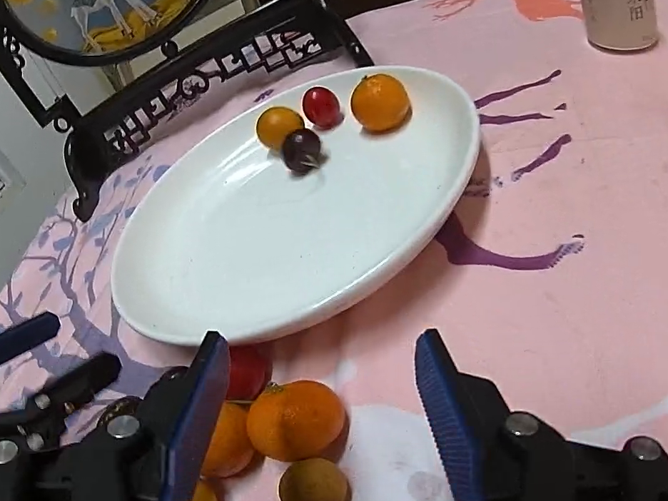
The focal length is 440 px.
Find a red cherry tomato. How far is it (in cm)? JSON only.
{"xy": [321, 106], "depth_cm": 33.0}
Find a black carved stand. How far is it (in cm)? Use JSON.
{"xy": [293, 29], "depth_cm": 46.0}
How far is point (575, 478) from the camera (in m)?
0.059
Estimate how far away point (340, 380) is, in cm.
18.8
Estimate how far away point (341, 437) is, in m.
0.167
